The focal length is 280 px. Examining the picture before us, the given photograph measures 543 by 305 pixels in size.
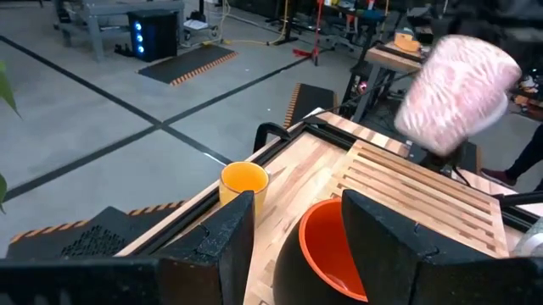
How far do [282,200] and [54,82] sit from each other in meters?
3.037

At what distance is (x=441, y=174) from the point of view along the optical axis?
2.375ft

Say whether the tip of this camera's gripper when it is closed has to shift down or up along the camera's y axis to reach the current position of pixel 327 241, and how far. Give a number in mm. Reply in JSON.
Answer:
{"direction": "down", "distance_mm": 60}

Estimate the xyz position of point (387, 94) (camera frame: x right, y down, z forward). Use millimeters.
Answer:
(1349, -721, 3264)

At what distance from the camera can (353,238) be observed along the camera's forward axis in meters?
0.094

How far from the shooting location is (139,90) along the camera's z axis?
2.786m

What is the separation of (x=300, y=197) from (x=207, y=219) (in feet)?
1.848

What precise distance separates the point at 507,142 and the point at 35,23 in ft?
20.962

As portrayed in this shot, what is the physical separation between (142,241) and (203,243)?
1.551ft

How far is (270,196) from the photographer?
24.29 inches

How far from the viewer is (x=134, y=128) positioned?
224.1 centimetres

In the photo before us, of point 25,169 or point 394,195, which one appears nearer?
point 394,195

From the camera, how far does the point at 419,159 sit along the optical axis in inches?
30.48

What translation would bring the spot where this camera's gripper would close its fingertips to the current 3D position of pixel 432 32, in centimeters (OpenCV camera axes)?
(19.8, -18.0, 24.9)

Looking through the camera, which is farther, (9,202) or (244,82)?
(244,82)

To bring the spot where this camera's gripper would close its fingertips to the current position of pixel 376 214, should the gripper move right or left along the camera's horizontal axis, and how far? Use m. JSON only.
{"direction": "right", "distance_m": 0.020}

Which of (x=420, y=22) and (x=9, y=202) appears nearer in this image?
(x=420, y=22)

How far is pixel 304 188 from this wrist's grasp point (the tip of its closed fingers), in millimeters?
553

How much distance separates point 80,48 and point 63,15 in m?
0.770

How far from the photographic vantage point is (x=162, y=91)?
2.860m

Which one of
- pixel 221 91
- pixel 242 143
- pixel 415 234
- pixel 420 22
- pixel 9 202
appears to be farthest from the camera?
pixel 221 91

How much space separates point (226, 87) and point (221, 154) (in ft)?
4.348

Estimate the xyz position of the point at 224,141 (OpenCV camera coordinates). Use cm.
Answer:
(-41.5, -11.5, 229.5)

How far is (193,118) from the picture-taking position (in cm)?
252.6

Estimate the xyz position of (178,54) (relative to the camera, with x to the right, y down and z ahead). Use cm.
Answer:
(-133.6, -140.3, 382.5)

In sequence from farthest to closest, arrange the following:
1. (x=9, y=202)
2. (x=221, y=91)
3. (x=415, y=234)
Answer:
(x=221, y=91) > (x=9, y=202) > (x=415, y=234)

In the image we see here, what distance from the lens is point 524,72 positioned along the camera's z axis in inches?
11.34
